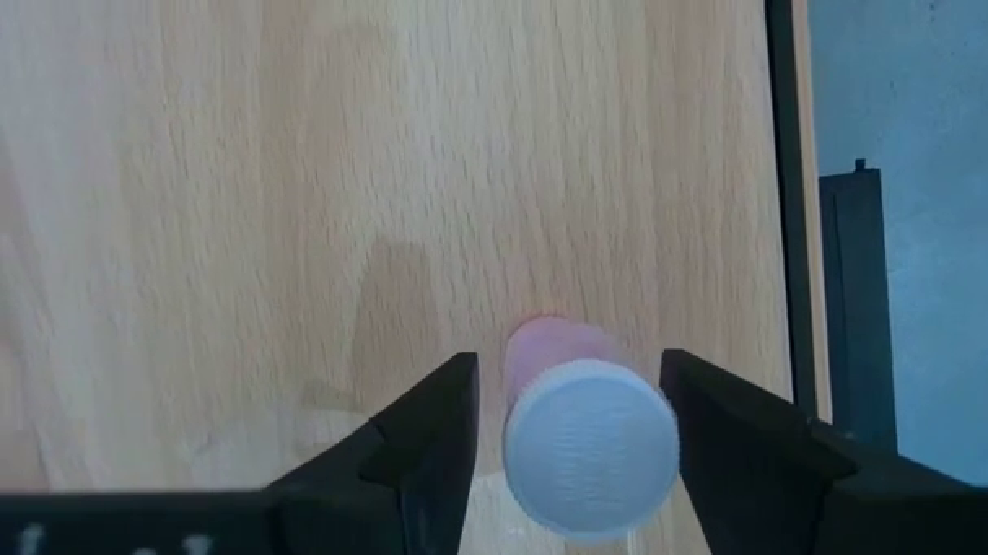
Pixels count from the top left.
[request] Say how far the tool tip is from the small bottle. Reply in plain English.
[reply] Something like 36 mm.
